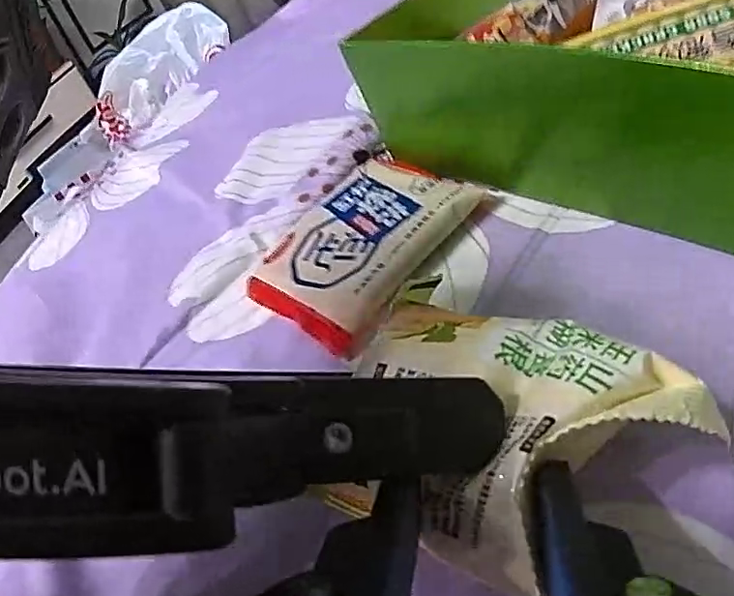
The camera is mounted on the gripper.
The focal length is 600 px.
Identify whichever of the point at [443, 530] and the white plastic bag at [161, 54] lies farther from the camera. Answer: The white plastic bag at [161, 54]
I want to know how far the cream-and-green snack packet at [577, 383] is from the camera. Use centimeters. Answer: Around 10.9 centimetres
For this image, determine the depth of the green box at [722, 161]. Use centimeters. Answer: Around 14.4 centimetres
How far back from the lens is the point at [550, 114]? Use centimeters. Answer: Around 18.2 centimetres
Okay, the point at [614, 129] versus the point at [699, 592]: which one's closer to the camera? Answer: The point at [699, 592]
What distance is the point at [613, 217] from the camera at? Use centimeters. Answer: Around 19.8 centimetres
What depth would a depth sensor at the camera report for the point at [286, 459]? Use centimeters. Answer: Around 7.9 centimetres
